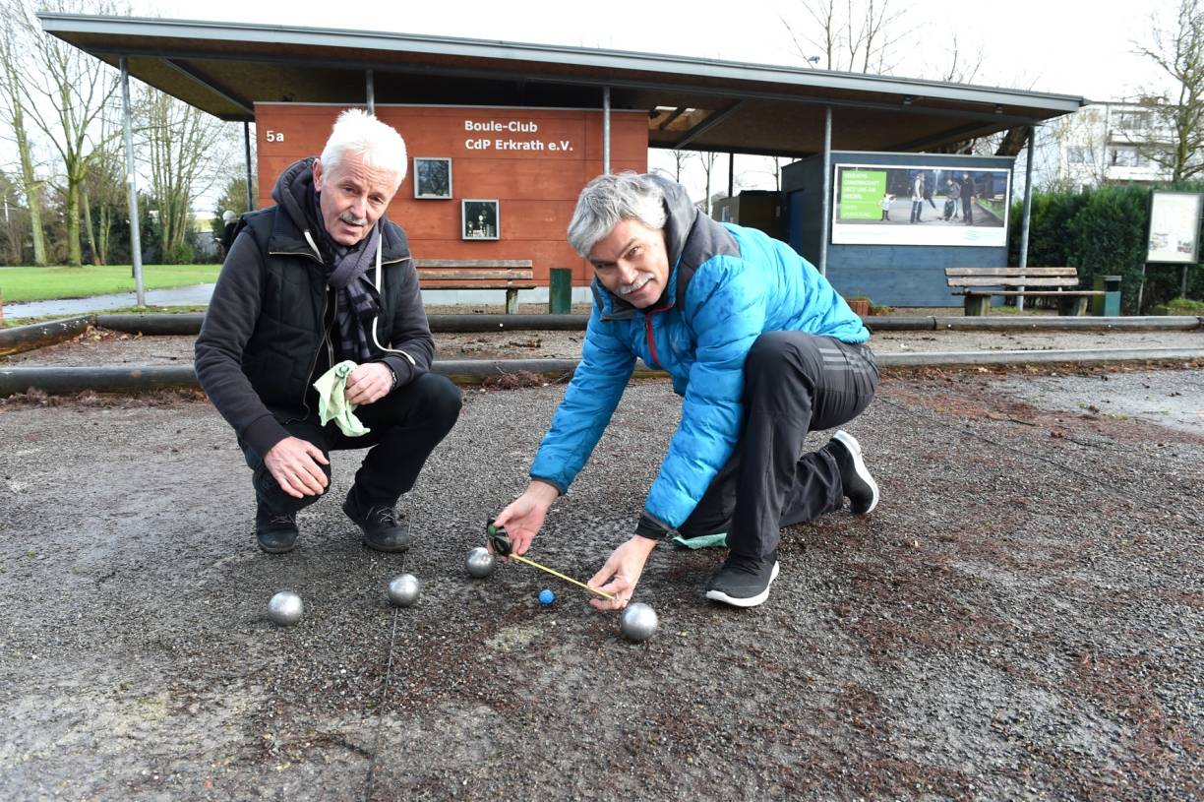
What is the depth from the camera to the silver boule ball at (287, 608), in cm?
243.8
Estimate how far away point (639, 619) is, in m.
2.322
